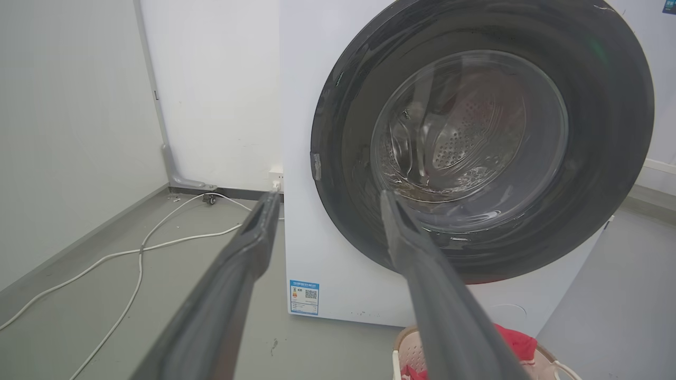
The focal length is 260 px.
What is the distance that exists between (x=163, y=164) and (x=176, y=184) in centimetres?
11.1

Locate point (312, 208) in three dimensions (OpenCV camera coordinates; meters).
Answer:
(-0.048, 0.053, 0.503)

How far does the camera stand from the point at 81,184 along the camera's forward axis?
2.635 feet

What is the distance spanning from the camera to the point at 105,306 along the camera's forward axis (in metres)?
0.69

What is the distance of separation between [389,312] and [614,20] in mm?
648

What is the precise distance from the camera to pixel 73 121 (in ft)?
2.48

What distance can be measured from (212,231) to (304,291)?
602 mm

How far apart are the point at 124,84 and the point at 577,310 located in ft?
5.46

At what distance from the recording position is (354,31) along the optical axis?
36.7 cm

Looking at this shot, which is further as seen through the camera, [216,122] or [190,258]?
[216,122]

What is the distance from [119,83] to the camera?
0.90 metres

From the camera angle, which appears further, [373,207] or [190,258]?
[190,258]

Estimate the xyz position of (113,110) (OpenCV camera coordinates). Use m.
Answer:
(-0.798, -0.255, 0.890)

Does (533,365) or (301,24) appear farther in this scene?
(533,365)

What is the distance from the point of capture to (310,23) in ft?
1.22

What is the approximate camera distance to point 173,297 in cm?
73.0

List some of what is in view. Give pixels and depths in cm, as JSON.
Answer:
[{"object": "basket", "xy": [409, 351], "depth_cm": 50.7}]

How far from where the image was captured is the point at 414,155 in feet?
1.55
